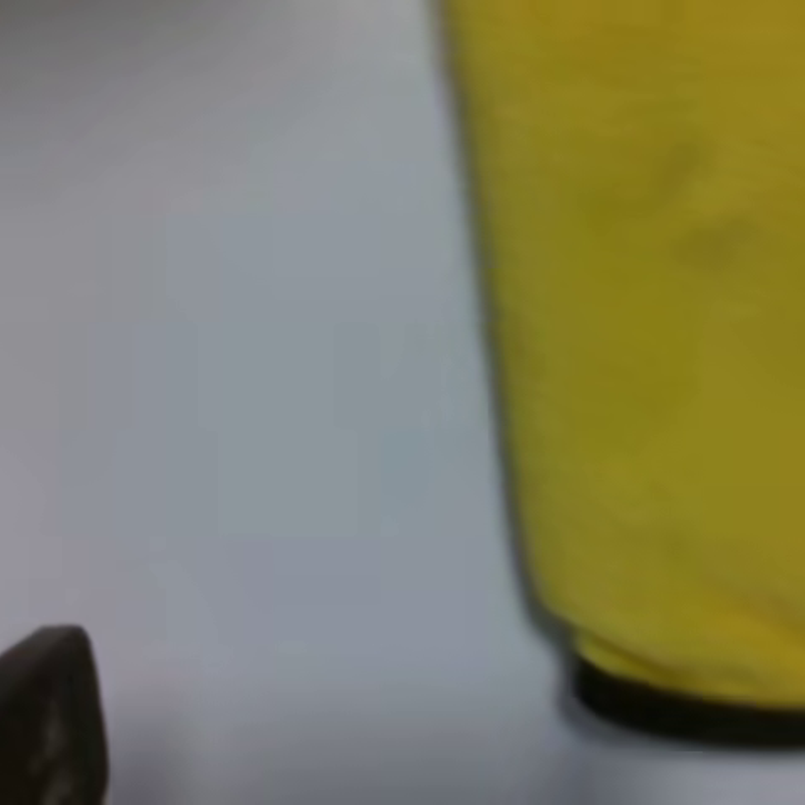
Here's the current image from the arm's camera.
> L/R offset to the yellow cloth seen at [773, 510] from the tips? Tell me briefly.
Roughly 57 mm right for the yellow cloth.
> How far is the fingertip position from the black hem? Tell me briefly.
103 mm, roughly.
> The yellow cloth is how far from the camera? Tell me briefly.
Roughly 208 mm.
